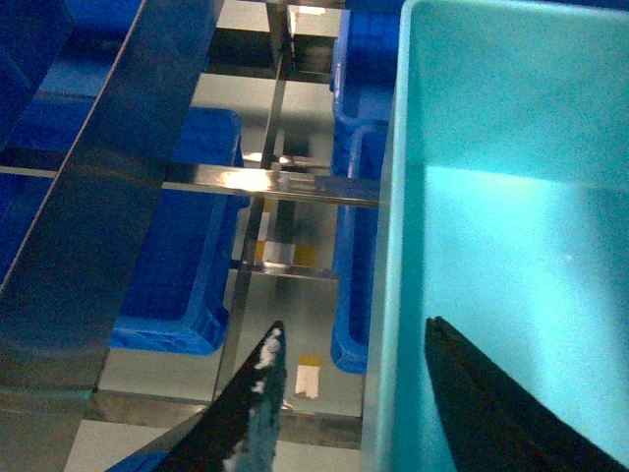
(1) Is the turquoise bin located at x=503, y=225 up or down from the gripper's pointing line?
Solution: down
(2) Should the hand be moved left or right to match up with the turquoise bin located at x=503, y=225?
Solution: right
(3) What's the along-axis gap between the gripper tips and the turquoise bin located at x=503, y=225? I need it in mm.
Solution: 133
